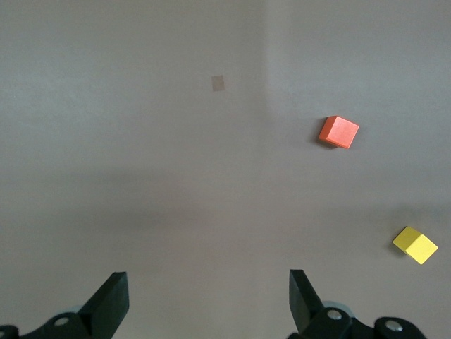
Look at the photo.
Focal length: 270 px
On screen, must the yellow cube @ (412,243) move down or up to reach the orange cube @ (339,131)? up
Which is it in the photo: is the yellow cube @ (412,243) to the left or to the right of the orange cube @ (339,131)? right
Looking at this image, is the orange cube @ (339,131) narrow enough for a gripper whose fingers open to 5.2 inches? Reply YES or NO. YES
